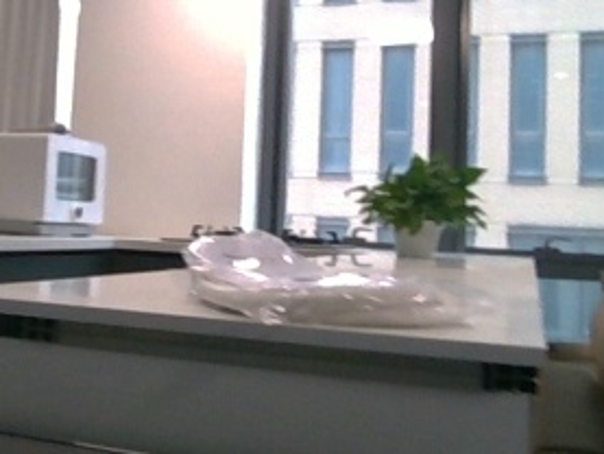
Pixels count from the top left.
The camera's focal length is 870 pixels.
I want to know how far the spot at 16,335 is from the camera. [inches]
32.5 in
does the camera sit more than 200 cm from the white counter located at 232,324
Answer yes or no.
no
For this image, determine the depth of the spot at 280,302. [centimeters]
76.3 cm
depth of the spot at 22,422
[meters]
0.818 m
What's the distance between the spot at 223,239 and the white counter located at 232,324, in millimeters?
238 mm
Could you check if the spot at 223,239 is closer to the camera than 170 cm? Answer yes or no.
yes
